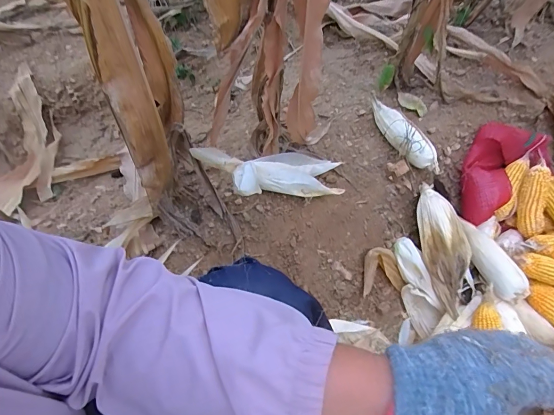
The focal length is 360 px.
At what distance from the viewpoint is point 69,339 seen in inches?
9.09

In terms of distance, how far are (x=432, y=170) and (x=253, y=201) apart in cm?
40.8

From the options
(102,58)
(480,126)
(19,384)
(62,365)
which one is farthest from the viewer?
(480,126)

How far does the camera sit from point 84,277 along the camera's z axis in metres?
0.238

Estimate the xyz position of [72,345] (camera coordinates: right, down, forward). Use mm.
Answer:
(-130, 88, 232)

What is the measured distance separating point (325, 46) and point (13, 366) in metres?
1.266

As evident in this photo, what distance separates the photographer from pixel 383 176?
0.848m

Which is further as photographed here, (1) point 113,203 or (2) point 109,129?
(2) point 109,129

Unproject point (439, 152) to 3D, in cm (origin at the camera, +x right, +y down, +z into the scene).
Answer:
(39.1, -13.3, 87.8)

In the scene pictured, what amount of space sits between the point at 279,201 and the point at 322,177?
117mm

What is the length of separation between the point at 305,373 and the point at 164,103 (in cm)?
51.6

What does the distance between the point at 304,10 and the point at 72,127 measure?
810mm

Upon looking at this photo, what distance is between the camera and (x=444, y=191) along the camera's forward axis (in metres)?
0.866

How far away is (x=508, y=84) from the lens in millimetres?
986

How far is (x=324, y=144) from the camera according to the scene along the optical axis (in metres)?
0.868

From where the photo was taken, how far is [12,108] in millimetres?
1006

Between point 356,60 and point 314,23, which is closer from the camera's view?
point 314,23

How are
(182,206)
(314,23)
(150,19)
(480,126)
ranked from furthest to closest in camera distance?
(480,126)
(182,206)
(314,23)
(150,19)

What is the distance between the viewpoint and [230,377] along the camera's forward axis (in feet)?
0.739

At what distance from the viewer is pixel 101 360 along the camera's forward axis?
0.779ft

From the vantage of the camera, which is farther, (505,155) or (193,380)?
(505,155)

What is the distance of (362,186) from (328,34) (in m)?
0.706

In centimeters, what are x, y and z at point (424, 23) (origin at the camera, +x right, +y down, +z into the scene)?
(33.8, -42.1, 83.5)
